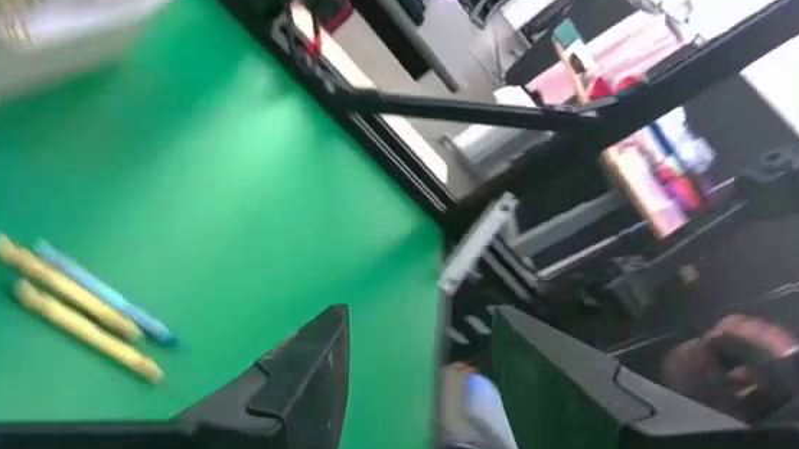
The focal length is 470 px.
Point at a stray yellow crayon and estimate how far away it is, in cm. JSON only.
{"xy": [35, 298], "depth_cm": 22.9}
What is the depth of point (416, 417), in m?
0.410
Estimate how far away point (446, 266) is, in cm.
58.2
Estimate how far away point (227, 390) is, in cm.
6.5
